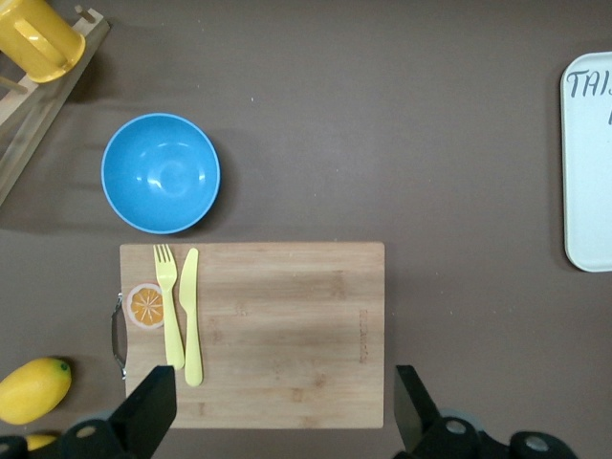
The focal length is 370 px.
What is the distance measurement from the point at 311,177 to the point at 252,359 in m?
0.241

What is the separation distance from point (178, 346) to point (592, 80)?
61.2 centimetres

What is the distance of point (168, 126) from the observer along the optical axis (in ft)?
1.401

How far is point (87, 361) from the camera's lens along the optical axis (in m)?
0.485

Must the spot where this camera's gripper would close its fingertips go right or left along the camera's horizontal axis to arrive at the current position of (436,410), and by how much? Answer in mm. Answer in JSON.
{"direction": "right", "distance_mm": 50}

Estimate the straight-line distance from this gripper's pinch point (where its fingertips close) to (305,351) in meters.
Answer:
0.313

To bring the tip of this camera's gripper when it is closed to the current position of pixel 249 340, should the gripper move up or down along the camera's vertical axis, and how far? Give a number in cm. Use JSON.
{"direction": "down", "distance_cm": 7.3}

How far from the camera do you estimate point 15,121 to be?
419 mm

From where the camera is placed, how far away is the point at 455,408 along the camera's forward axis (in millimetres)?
480

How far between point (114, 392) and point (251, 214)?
30.0cm

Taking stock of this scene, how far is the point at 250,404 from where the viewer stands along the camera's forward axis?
0.471 m

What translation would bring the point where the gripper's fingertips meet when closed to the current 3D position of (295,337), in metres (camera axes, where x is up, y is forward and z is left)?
(-0.068, 0.301, 0.007)

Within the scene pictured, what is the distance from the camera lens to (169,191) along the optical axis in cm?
45.7

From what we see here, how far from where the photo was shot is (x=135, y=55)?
46.1cm

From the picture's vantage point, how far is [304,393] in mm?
469

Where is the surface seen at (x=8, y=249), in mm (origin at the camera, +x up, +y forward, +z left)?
(-20, 478, 391)

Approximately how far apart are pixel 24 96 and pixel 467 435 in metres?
0.522

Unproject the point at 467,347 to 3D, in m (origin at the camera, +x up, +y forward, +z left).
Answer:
(-0.147, 0.475, -0.204)

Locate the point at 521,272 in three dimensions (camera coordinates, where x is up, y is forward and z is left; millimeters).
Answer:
(-49, 469, -271)

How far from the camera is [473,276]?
470 mm

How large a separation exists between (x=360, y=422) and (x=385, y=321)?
0.430 feet

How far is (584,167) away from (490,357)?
0.267 m
